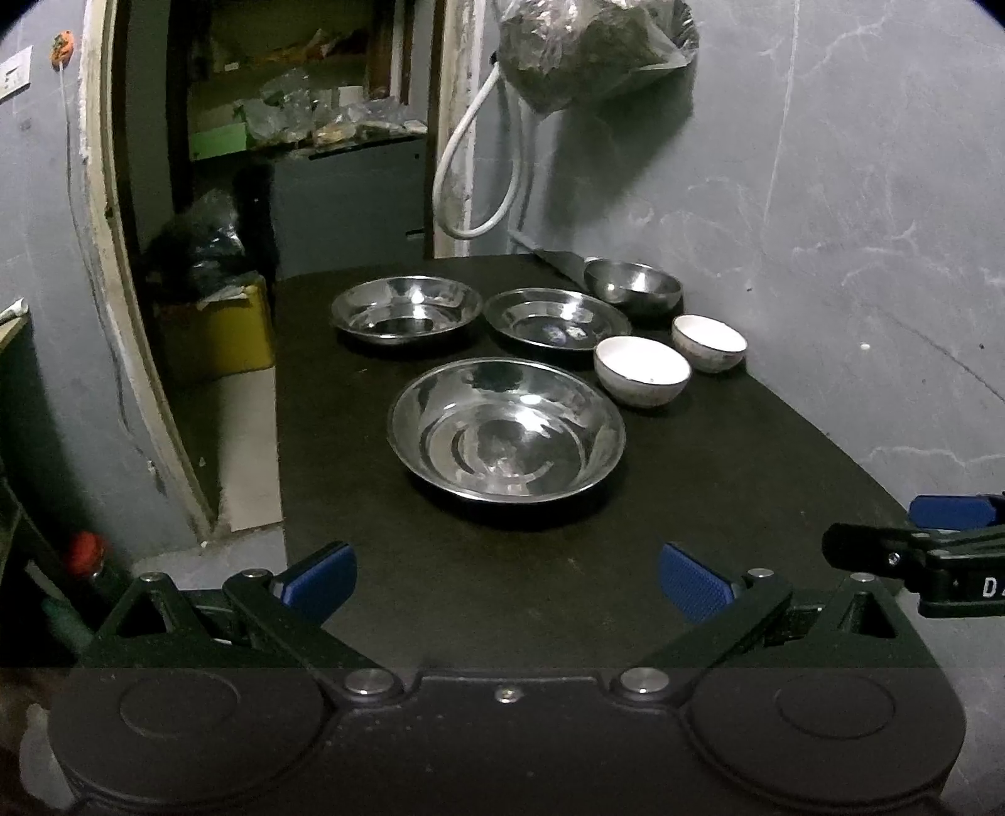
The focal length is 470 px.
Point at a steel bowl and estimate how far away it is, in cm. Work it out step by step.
Position in the image: (490, 429)
Endpoints: (388, 427), (625, 434)
Size in the image = sqrt((625 - 388)^2 + (434 - 427)^2) = 237 px
Physical size: about 15.7 cm
Distance from the camera = focal length * physical size / size in the image = 470 * 15.7 / 237 = 31.1 cm
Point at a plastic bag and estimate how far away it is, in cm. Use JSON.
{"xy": [563, 52], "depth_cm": 42.3}
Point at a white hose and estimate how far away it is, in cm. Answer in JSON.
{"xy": [494, 222], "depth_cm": 84.3}
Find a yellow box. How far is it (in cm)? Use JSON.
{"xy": [214, 341], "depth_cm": 152.1}
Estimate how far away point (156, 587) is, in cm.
7.5
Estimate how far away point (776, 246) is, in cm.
40.6
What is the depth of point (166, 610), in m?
0.070
